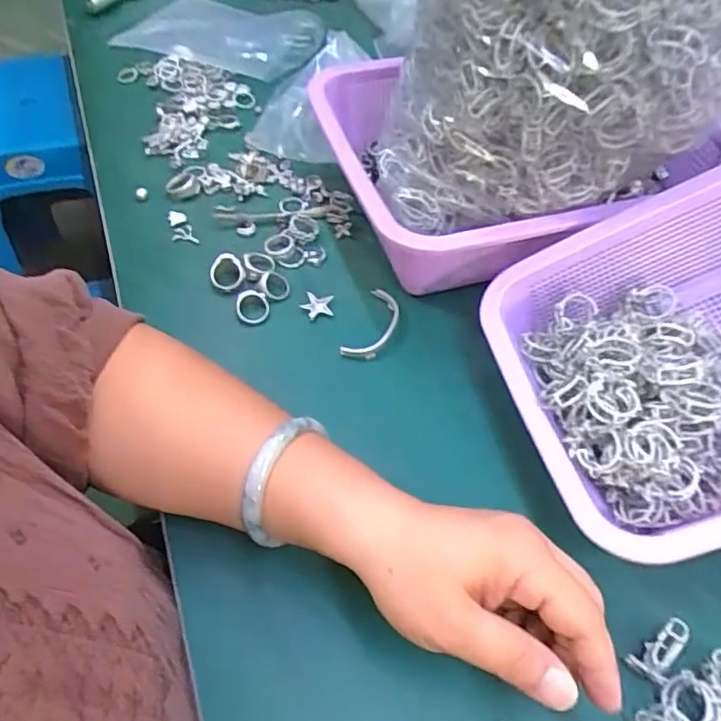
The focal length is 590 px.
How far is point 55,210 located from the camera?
924 millimetres

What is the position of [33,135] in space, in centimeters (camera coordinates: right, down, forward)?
(-52.1, -35.8, 93.2)

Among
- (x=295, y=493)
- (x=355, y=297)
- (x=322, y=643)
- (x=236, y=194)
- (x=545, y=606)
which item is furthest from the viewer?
(x=236, y=194)

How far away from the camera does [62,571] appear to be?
0.697 ft

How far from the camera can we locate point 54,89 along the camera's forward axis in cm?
94.0

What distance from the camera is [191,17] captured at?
2.161ft

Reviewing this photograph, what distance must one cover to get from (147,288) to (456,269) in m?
0.225

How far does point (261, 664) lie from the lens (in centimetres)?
29.3

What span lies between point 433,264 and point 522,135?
9.1 centimetres

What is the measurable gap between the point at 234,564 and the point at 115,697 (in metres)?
0.112

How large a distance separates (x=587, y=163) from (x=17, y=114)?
3.141 feet

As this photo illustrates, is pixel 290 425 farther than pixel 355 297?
No

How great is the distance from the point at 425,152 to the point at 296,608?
0.974 feet

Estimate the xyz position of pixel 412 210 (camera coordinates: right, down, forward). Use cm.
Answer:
(3.5, -10.3, 41.1)

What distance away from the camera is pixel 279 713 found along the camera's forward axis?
0.926 feet

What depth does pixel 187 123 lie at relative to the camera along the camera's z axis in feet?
1.784

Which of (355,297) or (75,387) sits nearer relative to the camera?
(75,387)

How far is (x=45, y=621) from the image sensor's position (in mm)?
193

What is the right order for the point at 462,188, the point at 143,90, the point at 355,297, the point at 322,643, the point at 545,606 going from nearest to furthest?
1. the point at 545,606
2. the point at 322,643
3. the point at 462,188
4. the point at 355,297
5. the point at 143,90

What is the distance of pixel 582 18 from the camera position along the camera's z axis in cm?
29.1

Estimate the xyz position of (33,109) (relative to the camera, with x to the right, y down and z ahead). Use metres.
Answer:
(-0.530, -0.406, 0.950)

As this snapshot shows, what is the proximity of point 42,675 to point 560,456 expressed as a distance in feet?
0.828

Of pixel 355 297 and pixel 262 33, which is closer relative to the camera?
pixel 355 297
